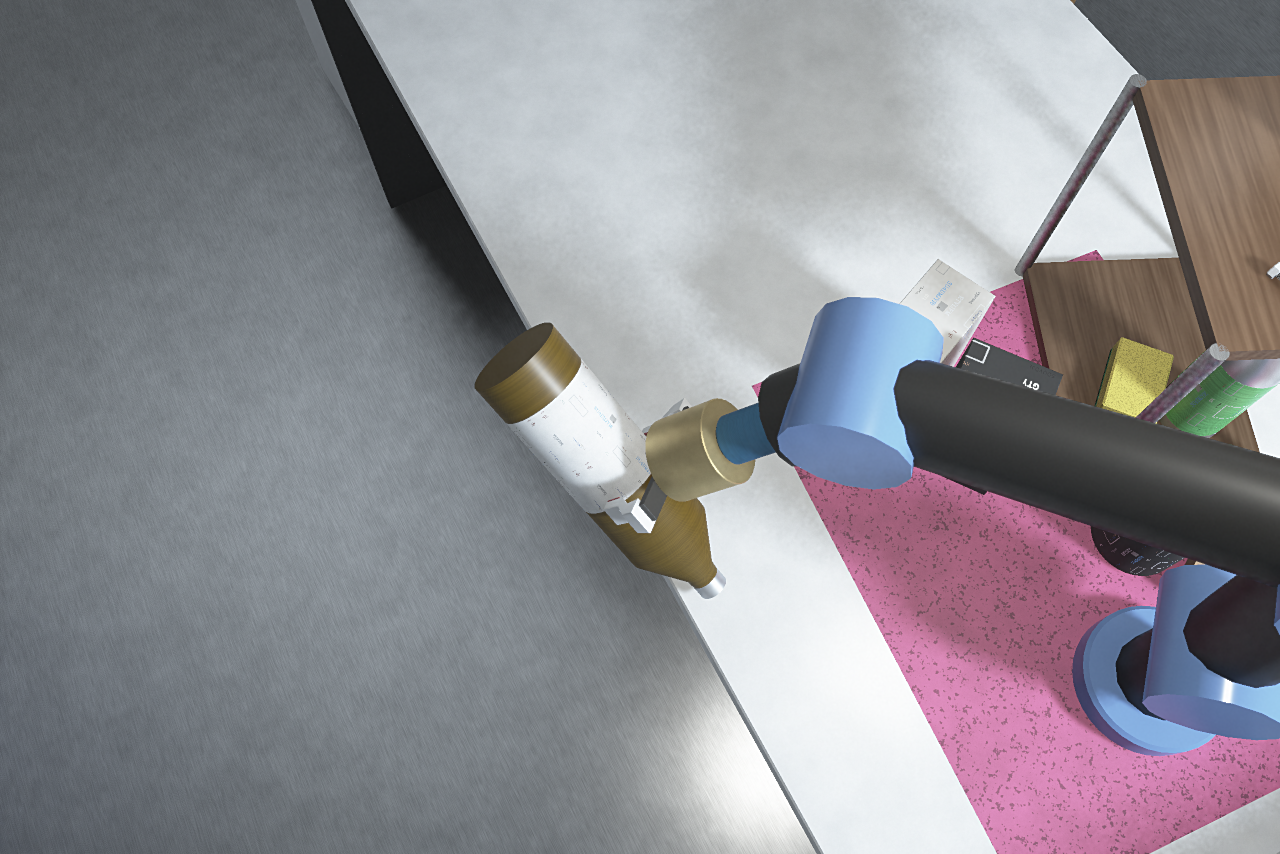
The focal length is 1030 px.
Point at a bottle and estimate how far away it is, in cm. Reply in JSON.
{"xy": [594, 452], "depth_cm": 89.9}
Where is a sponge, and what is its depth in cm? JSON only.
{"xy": [1133, 377], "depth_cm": 107.8}
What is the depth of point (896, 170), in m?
1.242
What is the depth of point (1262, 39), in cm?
248.5
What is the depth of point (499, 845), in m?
1.771
